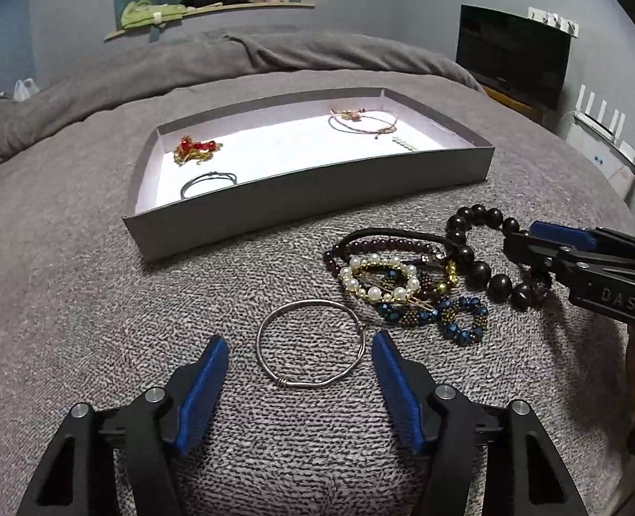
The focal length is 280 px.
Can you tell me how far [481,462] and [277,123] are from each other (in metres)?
0.346

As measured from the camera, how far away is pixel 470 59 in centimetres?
113.2

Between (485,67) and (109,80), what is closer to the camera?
(109,80)

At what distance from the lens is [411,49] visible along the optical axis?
2.123ft

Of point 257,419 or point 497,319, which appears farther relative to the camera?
point 497,319

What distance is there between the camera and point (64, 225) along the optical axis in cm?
18.2

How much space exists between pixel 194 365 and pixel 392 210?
153 millimetres

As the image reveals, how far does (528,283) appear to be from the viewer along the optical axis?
136 mm

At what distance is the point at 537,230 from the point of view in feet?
0.555

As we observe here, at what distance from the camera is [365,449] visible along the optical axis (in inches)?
3.20

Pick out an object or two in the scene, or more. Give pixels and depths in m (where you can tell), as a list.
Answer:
- thin silver bangle [311, 344]
- dark TV [512, 53]
- grey tray [315, 197]: 0.166 m

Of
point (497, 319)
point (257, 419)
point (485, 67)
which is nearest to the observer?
point (257, 419)

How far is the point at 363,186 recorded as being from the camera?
0.570 ft

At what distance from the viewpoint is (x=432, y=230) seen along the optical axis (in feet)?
0.560

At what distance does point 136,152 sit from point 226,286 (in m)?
0.269

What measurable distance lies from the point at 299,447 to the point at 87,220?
248 mm

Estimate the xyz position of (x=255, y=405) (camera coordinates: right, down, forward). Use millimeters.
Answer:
(-23, 57, 95)

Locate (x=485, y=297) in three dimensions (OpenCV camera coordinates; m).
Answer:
(0.093, 0.021, 0.133)
